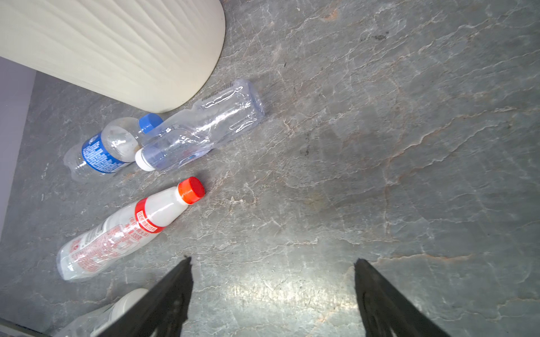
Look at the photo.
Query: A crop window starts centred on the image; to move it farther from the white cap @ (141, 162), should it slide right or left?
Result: right
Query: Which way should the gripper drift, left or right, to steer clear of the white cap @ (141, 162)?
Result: right
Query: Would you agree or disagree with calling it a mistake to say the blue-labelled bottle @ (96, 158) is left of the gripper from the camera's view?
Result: disagree
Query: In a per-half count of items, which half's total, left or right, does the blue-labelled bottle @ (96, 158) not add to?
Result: right
